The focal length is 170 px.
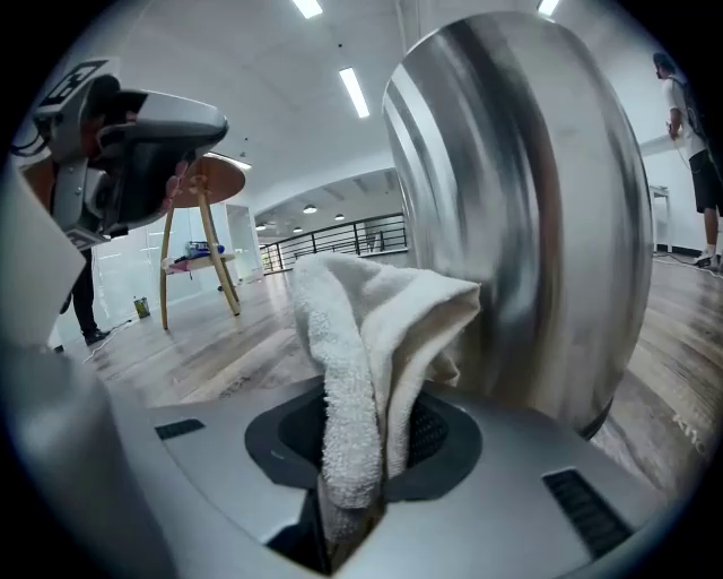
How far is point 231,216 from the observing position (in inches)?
179.03

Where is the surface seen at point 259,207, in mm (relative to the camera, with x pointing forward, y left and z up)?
(4608, 3347, 2649)

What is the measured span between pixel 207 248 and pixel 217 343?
0.530 meters

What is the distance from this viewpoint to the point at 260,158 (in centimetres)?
388.2

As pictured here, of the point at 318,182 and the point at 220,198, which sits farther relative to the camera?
the point at 318,182

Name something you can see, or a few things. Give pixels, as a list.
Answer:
- white terry cloth (373, 340)
- round brushed-steel trash bin (531, 227)

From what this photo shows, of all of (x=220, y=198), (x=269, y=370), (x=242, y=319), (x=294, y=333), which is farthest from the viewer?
(x=220, y=198)

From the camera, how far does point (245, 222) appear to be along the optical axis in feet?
15.041

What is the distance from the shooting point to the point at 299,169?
4026 millimetres

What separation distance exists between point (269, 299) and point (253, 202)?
5.577m

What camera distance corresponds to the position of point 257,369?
0.797ft

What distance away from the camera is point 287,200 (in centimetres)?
446.6

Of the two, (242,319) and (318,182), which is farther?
(318,182)

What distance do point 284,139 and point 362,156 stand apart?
87.76 inches

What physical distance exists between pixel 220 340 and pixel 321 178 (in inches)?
193.00

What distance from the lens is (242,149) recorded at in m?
3.177

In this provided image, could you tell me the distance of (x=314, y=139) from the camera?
142.76 inches

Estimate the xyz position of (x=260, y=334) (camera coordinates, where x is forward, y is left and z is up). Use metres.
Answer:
(0.395, 0.270, -0.112)
